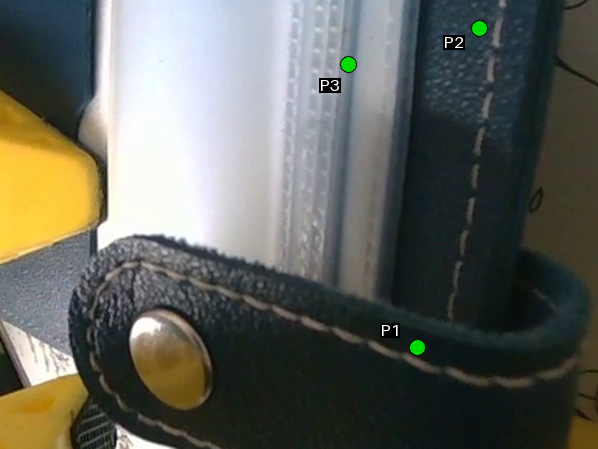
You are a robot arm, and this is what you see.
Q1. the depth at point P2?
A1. 0.053 meters.

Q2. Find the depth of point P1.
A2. 0.045 meters.

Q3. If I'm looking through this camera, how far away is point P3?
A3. 0.061 meters.

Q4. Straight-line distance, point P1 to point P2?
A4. 0.028 meters.

